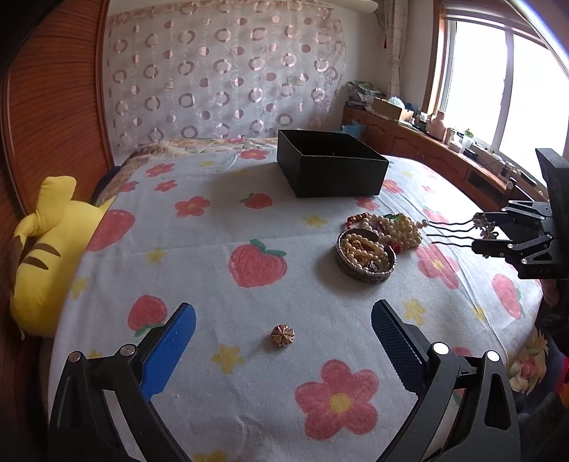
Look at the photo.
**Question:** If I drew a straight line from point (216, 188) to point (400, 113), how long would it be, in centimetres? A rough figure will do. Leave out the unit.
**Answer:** 181

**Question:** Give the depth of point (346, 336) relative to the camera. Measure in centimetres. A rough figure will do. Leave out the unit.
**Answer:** 14

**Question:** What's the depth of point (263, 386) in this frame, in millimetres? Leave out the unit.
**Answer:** 109

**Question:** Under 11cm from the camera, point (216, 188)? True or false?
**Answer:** False.

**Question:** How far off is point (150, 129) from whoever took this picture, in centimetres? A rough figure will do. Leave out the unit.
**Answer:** 154

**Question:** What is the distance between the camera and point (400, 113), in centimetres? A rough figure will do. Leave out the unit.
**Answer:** 138

